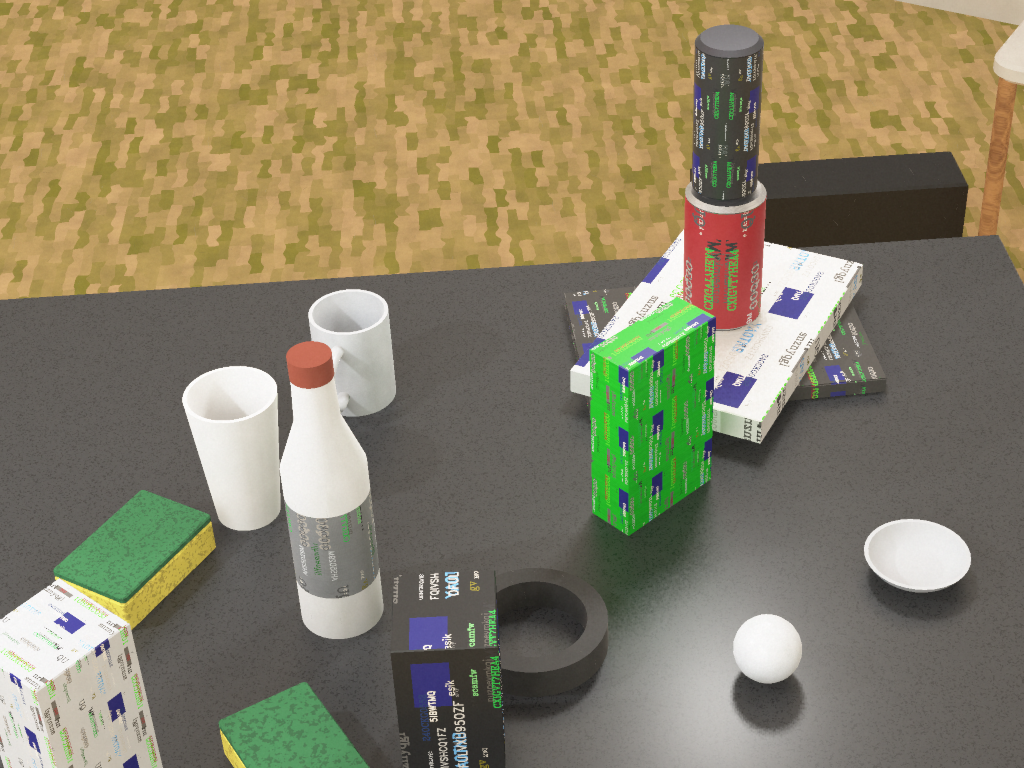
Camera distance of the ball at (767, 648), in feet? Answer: 4.0 ft
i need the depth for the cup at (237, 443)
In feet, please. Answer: 4.4 ft
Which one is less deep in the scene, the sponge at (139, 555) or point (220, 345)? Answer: the sponge at (139, 555)
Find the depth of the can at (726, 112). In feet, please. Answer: 4.6 ft
